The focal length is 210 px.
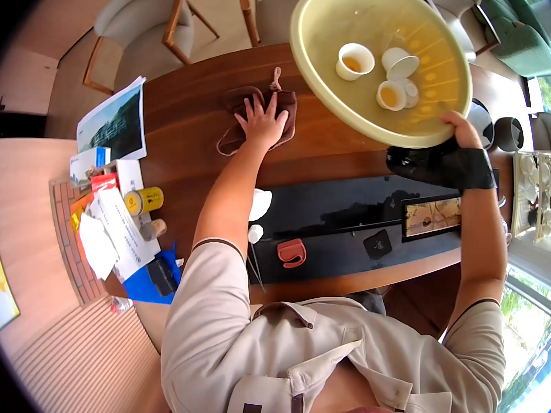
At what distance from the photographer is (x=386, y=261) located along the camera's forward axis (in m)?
0.52

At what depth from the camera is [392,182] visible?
0.49m

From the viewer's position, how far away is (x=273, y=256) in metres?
0.53

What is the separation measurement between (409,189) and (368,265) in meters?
0.24

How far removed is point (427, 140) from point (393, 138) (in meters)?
0.07

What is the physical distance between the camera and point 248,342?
0.18m

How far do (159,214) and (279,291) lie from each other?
430 millimetres

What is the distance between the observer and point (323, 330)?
0.23 meters

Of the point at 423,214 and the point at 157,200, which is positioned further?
the point at 157,200

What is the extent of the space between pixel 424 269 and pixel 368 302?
22.5 cm

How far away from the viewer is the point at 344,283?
0.58m

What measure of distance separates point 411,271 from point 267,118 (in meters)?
0.64

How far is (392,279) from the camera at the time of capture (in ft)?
1.88

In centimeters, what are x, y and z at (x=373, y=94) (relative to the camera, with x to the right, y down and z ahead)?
(19.0, -22.6, 34.9)

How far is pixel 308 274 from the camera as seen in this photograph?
0.56 metres

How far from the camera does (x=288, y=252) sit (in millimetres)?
526

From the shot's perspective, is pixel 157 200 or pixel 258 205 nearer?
pixel 258 205

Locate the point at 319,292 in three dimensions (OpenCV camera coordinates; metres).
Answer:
(0.124, 0.250, 0.572)

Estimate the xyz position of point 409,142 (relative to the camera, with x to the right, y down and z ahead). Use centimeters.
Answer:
(19.4, -9.5, 25.4)

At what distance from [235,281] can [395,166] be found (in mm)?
369
